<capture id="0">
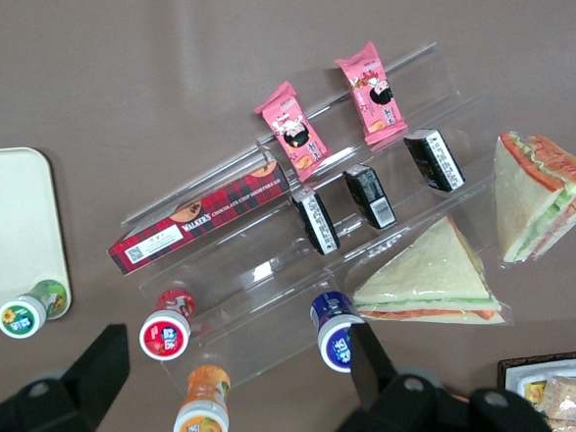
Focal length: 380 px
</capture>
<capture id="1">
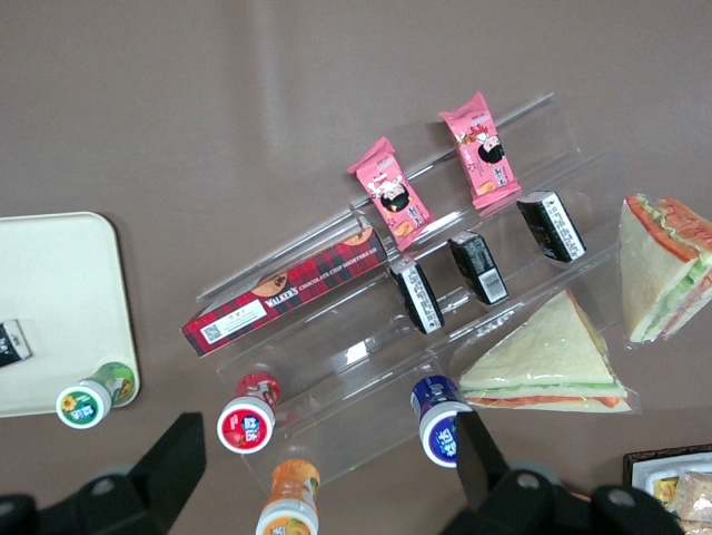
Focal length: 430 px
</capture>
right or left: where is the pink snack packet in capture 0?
right
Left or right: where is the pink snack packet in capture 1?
right
